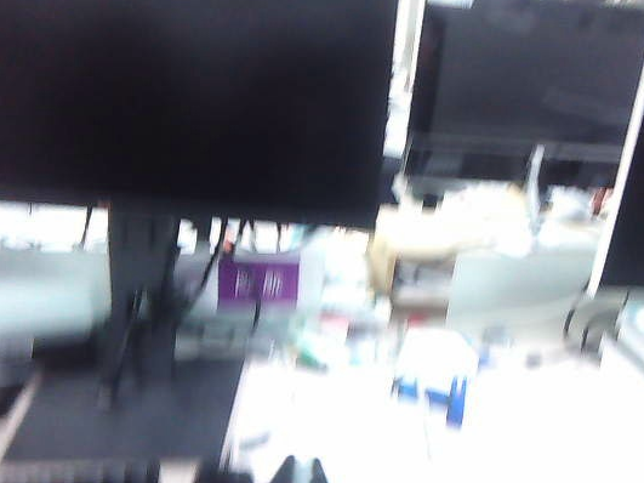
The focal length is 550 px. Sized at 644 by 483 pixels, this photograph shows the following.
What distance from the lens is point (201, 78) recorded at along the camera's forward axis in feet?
1.698

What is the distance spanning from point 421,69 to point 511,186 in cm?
26.3

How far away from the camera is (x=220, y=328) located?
0.784 meters

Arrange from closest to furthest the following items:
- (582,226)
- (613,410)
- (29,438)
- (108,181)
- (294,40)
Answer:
(294,40), (108,181), (29,438), (613,410), (582,226)

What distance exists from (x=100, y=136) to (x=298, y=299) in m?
0.359

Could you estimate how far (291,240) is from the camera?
794mm

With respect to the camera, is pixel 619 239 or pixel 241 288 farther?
pixel 241 288

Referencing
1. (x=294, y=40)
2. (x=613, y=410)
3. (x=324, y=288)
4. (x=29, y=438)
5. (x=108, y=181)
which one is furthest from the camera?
(x=324, y=288)

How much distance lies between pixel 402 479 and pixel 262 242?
1.179 feet

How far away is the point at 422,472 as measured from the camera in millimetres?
604

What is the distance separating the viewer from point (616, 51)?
34.75 inches

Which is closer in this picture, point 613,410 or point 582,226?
point 613,410

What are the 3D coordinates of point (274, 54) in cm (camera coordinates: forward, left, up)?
(50.8, 4.3, 17.1)

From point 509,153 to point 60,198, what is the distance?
69.7cm

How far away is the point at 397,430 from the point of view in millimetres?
668

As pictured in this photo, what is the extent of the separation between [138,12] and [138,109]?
0.277 feet

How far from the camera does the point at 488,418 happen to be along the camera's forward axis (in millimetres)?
697

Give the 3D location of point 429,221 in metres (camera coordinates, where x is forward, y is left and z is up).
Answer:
(1.009, -0.200, 0.037)

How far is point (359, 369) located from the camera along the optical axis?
0.785 m

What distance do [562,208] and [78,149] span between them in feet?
2.758

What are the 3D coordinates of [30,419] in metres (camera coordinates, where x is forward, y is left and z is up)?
(0.644, 0.327, -0.200)

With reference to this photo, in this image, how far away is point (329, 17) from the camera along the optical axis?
49.7 centimetres

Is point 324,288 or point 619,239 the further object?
point 324,288
